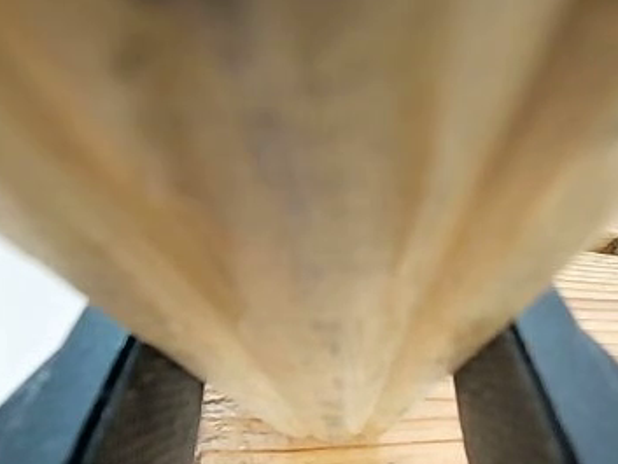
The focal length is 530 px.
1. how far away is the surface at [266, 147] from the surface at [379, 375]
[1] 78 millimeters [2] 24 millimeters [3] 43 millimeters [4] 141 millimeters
3
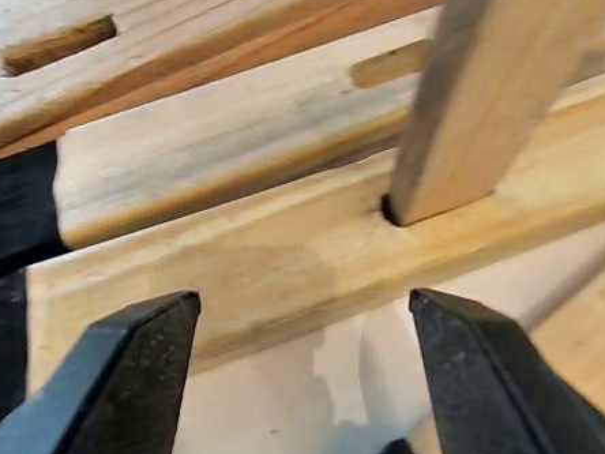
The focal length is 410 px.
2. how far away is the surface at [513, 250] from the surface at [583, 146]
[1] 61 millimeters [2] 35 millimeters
2
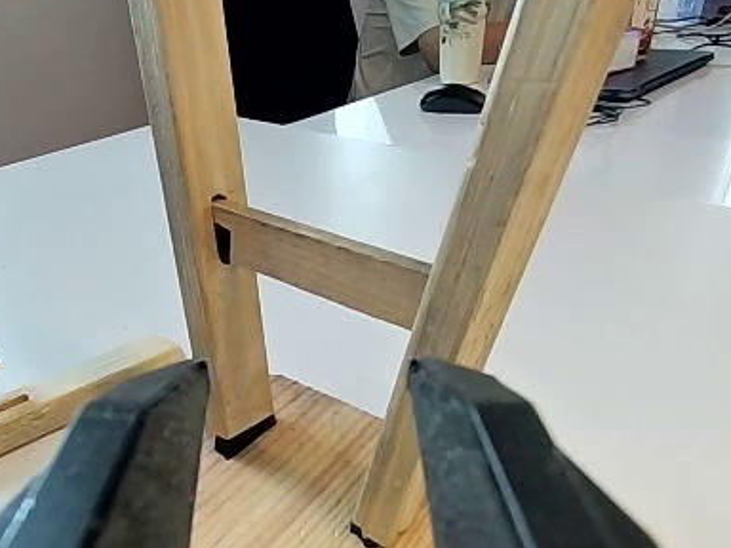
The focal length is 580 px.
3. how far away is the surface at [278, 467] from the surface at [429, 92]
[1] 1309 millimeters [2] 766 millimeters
2
